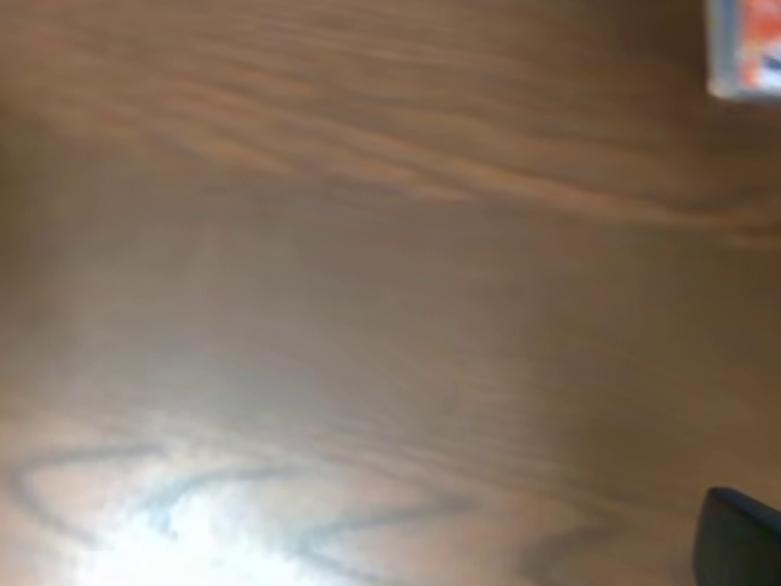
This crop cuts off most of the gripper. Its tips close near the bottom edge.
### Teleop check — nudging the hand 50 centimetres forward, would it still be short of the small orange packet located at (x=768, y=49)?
Nope.

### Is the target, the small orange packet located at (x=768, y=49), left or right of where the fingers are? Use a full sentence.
The small orange packet located at (x=768, y=49) is positioned to the gripper's right.

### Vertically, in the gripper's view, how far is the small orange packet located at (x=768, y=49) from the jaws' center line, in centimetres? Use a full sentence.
The up/down offset of the small orange packet located at (x=768, y=49) from the tool axis, in the tool frame, is 4.0 centimetres up.

